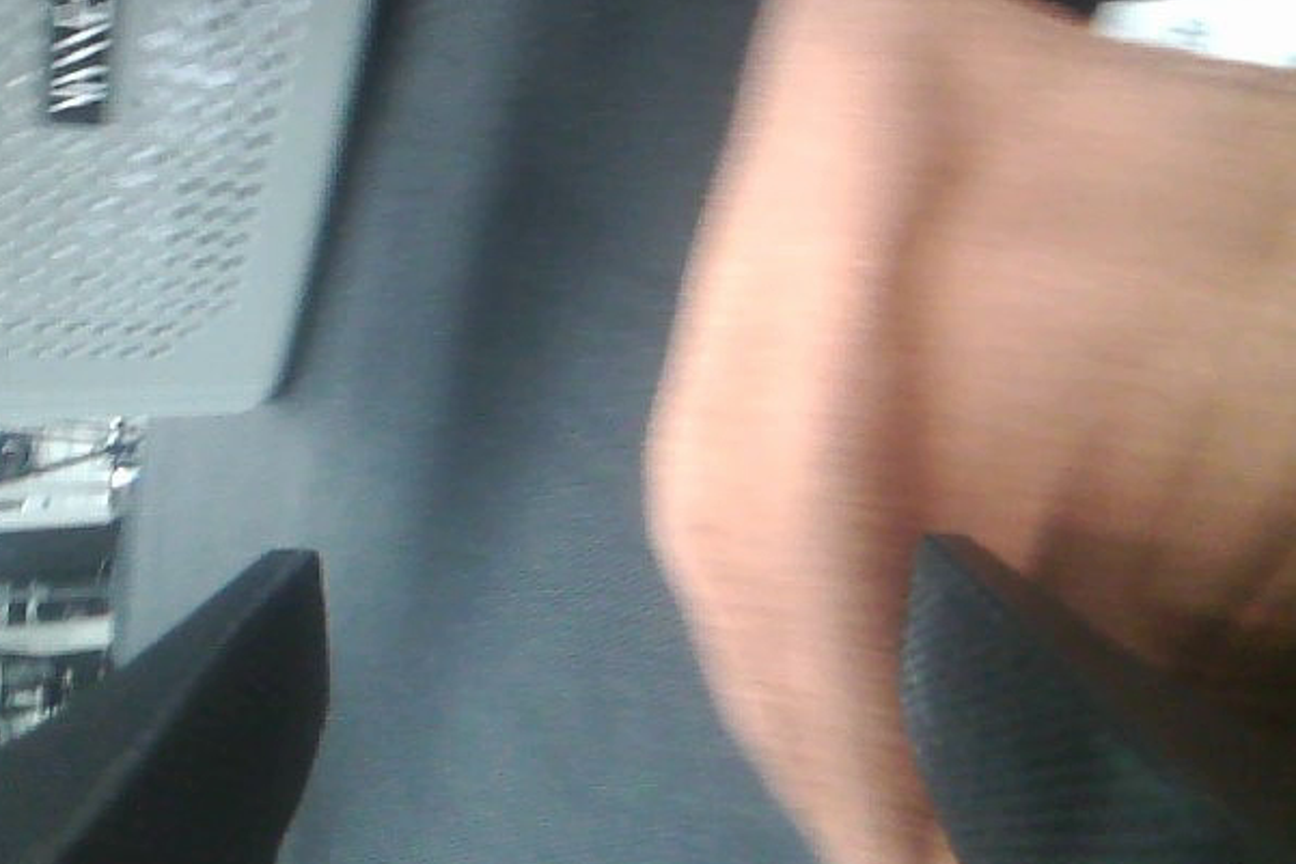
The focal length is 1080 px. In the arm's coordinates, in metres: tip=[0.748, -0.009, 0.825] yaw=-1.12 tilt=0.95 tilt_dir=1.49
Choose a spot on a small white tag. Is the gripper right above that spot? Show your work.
Small white tag: at (1236, 22)
Spot straight below the gripper: (960, 566)
Gap right in the picture ≈ 0.043 m
Gap up in the picture ≈ 0.073 m
Picture right, in the arm's axes = (cos(yaw), sin(yaw)) = (cos(-1.12), sin(-1.12)) = (0.436, -0.900)
Picture up, in the arm's axes = (-sin(yaw), cos(yaw)) = (0.900, 0.436)
Move = gap right × picture right + gap up × picture up = 0.043 × (0.436, -0.900) + 0.073 × (0.900, 0.436) = (0.084, -0.007) m
Target = tip + move = (0.748, -0.009) + (0.084, -0.007) = (0.832, -0.016) m
Length of the move = √(0.084² + (-0.007)²) = 0.084 m
Lined up (within 0.02 m)? 0.084 ≥ 0.02, so no
